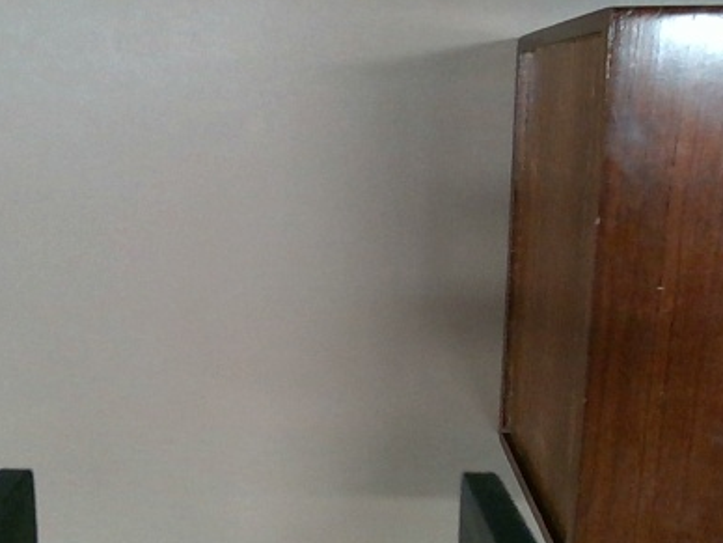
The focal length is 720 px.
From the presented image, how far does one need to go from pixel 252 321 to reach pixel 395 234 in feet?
0.48

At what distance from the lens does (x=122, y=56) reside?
1.897 feet

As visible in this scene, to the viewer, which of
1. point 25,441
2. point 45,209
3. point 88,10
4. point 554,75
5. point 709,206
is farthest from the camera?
point 25,441

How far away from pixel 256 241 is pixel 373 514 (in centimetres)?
27.5

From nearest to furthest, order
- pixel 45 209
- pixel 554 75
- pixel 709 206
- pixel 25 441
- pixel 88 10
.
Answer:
pixel 709 206, pixel 554 75, pixel 88 10, pixel 45 209, pixel 25 441

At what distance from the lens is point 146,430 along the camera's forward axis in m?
0.66

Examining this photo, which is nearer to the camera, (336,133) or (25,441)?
(336,133)

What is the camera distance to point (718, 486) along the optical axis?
0.45m

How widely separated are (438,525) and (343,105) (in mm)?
390

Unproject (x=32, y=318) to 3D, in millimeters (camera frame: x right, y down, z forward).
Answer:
(-297, 42, 629)

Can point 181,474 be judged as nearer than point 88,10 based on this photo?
No

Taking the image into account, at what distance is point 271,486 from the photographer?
26.43 inches

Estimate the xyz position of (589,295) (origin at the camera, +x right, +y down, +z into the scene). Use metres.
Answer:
(0.127, 0.013, 0.420)

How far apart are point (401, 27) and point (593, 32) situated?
0.20m

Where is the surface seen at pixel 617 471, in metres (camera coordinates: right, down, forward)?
(0.148, 0.116, 0.442)

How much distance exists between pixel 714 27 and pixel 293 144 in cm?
32.2

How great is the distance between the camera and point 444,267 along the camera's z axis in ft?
2.05

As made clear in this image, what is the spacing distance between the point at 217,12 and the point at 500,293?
33.4 centimetres

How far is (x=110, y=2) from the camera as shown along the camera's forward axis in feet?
1.86

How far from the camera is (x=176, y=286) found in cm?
62.5

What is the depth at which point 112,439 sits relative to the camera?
658mm

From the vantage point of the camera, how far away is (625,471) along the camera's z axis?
442mm

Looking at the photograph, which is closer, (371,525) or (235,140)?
(235,140)
